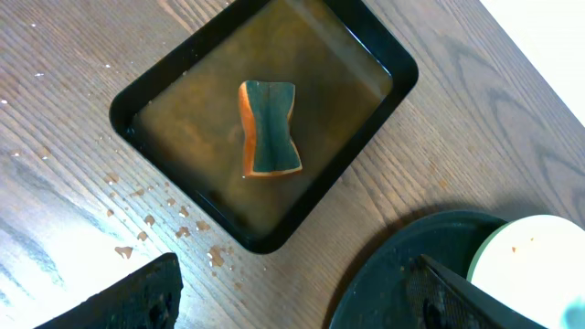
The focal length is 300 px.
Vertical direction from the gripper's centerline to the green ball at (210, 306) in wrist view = no green ball in this image
fingertip-to-tray at (399, 274) lateral offset (millimetres) = 119 right
